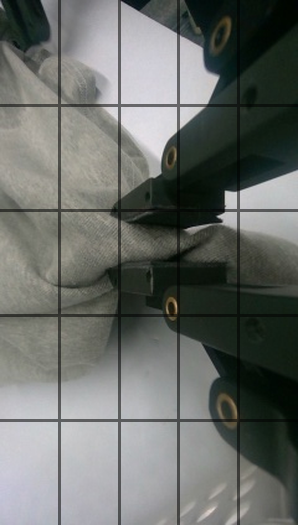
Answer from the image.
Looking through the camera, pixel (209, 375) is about 13.5 centimeters away.
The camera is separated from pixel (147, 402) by 14.4 centimeters.
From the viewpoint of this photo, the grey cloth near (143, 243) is 9.9 centimeters away.
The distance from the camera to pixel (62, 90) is 20.8 centimeters.
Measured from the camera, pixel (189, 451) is 13.0 centimeters away.
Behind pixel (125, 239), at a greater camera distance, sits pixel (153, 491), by 3.2 centimeters.
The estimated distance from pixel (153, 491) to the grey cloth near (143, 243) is 12.4 centimeters.
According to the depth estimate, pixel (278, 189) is 14.7 centimeters from the camera.
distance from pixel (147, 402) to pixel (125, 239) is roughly 9.5 centimeters
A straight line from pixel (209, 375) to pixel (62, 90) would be 22.7 centimeters long.
